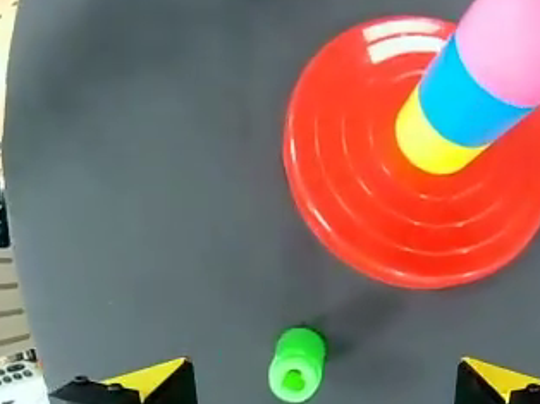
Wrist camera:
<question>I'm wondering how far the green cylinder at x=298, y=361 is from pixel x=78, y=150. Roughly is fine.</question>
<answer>0.22 meters</answer>
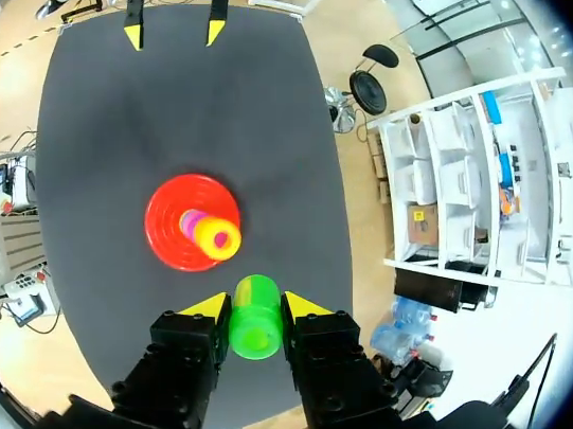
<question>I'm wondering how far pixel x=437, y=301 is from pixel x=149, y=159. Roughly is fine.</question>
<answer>2.00 meters</answer>
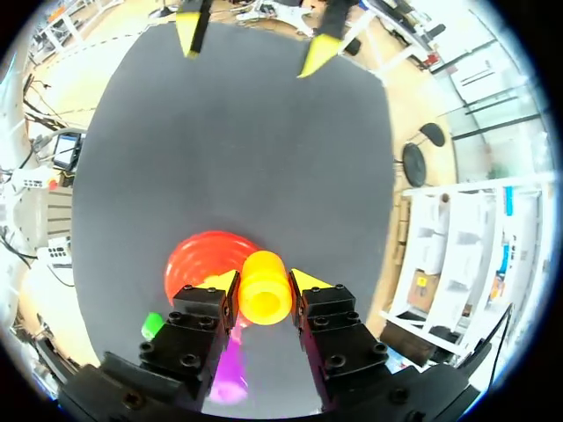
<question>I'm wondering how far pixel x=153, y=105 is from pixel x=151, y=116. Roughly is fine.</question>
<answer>0.02 meters</answer>
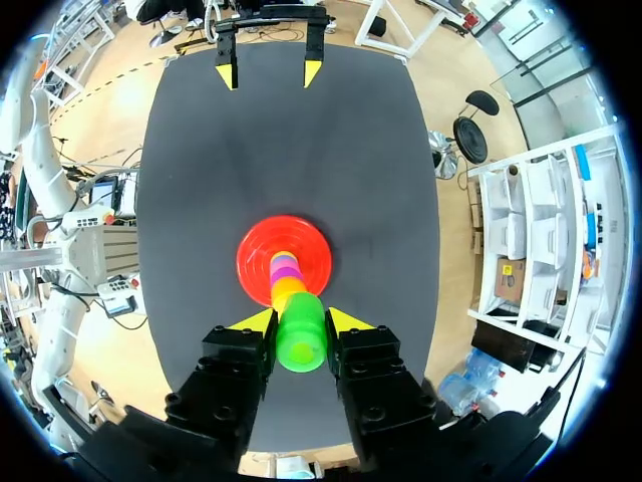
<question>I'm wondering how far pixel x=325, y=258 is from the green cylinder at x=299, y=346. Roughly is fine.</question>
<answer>0.28 meters</answer>
